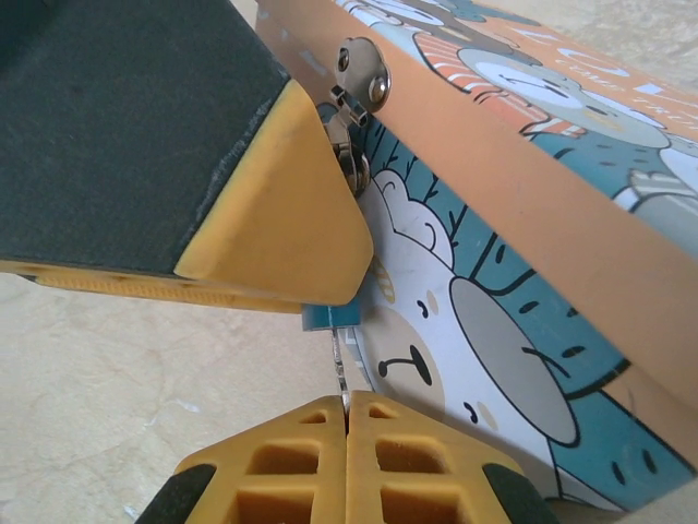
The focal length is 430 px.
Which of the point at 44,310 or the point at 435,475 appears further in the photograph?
the point at 44,310

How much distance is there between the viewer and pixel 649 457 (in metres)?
0.058

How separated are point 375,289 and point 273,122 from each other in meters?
0.053

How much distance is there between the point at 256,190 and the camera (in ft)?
0.201

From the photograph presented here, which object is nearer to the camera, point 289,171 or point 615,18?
point 289,171

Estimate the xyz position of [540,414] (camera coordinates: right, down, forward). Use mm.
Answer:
(32, 26, 71)

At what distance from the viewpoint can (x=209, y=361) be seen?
210 mm

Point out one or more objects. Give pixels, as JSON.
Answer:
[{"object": "key", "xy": [339, 366]}]

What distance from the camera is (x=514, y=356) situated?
7.4 centimetres

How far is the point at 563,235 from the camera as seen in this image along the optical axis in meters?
0.055

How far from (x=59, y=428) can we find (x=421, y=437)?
219mm

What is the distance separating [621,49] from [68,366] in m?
0.365

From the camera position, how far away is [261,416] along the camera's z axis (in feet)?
0.617

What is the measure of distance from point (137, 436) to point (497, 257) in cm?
19.6

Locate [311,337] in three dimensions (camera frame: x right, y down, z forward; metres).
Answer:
(-0.019, 0.037, 0.203)

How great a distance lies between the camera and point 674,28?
9.70 inches

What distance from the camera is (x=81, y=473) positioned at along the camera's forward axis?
196mm

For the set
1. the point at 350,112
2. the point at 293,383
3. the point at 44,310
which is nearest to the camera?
the point at 350,112
